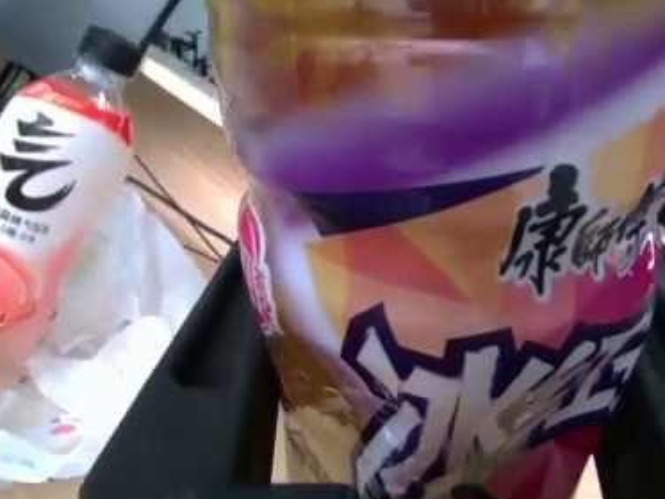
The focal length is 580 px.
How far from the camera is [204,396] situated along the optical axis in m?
0.079

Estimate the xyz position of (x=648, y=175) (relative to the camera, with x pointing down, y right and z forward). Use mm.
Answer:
(-8, 35, 62)

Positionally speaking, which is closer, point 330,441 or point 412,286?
point 412,286

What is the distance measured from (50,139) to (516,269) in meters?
0.295

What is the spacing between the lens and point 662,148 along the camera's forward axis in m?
0.062

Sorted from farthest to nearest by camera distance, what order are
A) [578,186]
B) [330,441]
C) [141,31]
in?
[141,31] → [330,441] → [578,186]

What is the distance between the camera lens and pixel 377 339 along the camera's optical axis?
0.069 metres

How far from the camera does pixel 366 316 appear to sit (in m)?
0.068

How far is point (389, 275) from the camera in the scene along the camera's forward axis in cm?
6.5

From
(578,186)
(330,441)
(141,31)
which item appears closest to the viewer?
(578,186)

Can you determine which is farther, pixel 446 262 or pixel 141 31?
pixel 141 31

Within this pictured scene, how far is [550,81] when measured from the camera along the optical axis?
0.055 meters

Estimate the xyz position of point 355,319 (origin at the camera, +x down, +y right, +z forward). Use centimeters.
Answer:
(0.8, 0.3, 6.9)

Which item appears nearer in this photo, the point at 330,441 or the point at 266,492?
the point at 266,492

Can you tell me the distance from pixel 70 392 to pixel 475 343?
33.6cm

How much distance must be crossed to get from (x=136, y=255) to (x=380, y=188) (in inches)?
15.55

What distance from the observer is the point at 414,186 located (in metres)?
0.060

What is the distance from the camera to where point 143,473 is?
0.069 meters

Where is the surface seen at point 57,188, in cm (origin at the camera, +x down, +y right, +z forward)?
(-3.2, -14.0, 31.3)

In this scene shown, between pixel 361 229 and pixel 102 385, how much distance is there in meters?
0.319

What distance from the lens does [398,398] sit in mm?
73

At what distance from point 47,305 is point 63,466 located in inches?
4.23
